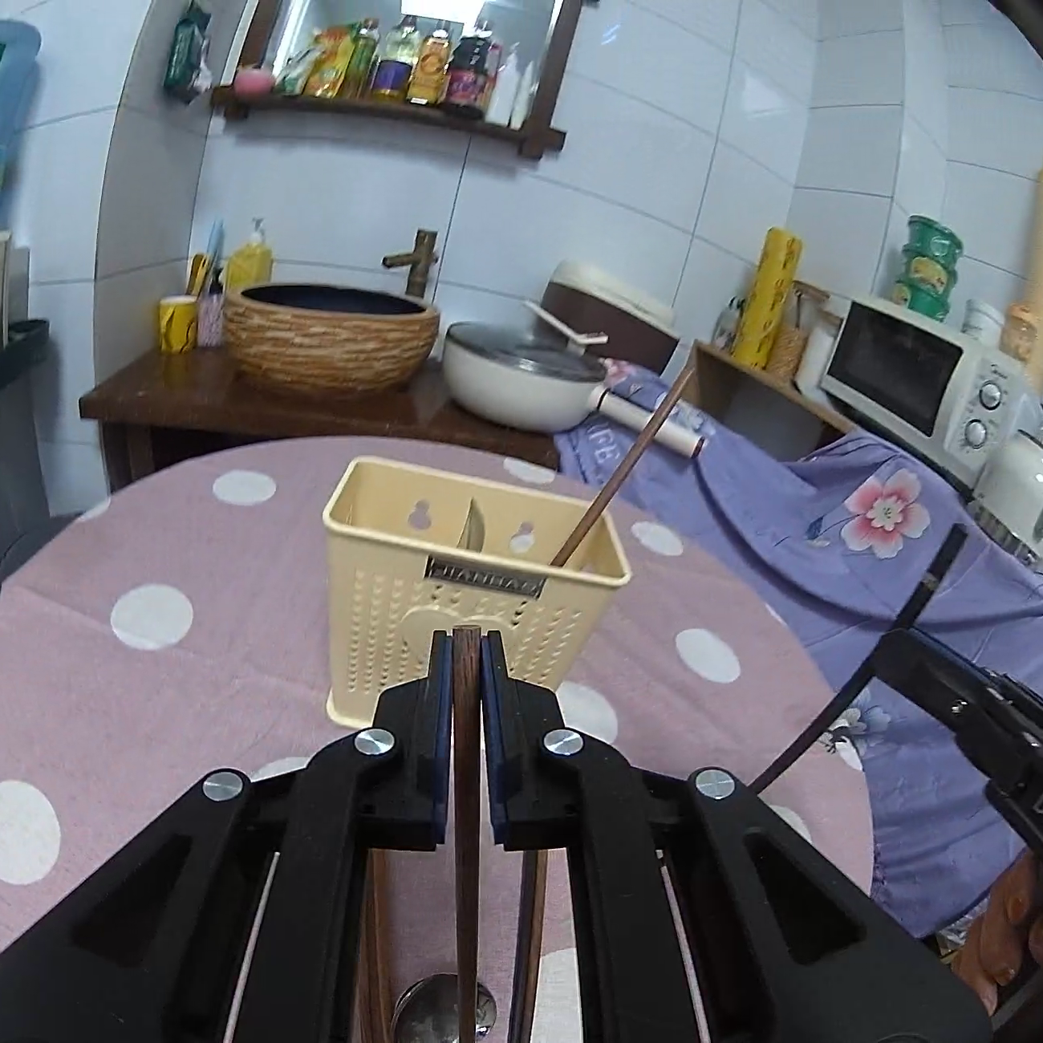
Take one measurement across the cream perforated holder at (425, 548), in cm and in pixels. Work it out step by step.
Actual size ≈ 13.6 cm
Edges: (329, 592), (620, 588)
Size in the image = √((620 - 329)² + (592 - 588)²) = 291 px
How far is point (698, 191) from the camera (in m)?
0.937
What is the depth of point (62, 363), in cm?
61.1
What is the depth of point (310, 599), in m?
0.378
